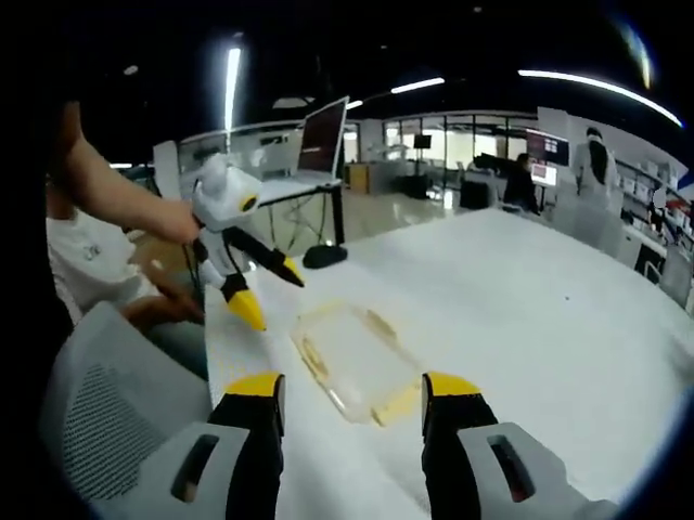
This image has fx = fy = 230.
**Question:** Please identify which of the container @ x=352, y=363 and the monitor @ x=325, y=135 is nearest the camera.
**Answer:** The container, I think.

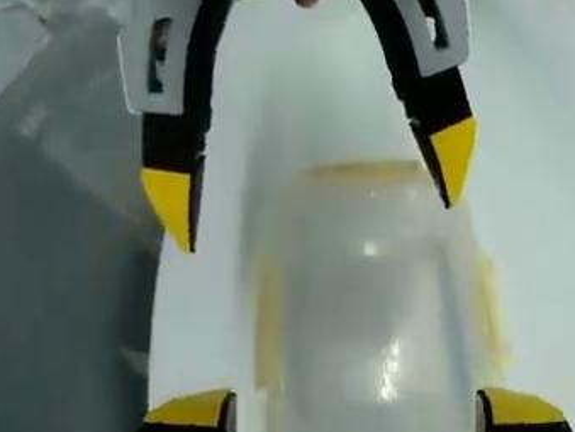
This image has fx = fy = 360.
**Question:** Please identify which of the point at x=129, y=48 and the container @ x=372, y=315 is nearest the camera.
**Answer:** The point at x=129, y=48, I think.

